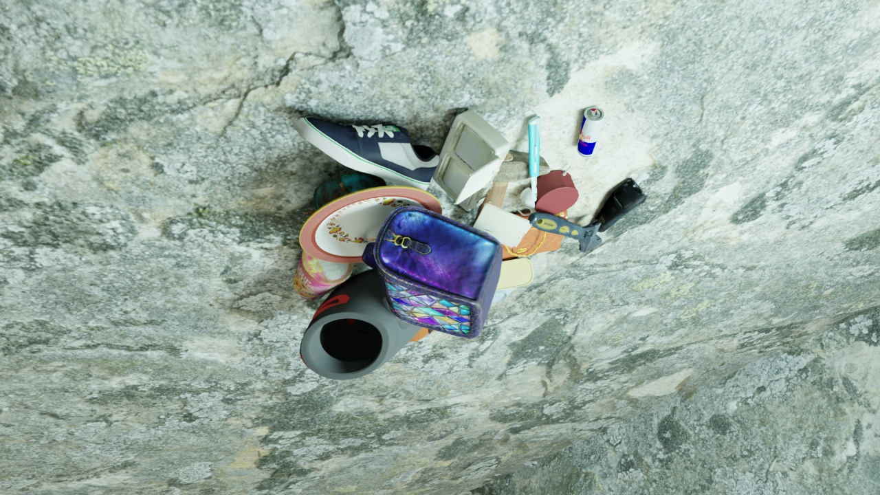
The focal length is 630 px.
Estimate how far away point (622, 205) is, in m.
1.247
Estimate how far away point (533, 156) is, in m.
1.038
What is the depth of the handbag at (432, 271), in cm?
101.7
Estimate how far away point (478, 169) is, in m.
0.897
